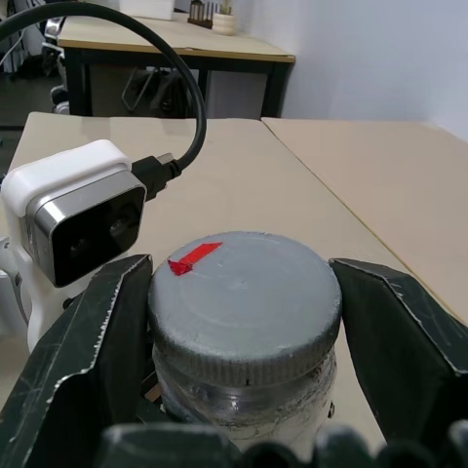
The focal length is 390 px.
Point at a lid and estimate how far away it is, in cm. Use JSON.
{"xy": [244, 303], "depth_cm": 8.5}
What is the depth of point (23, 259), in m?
0.14
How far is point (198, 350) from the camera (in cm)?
7.6
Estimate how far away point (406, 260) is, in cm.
38.8
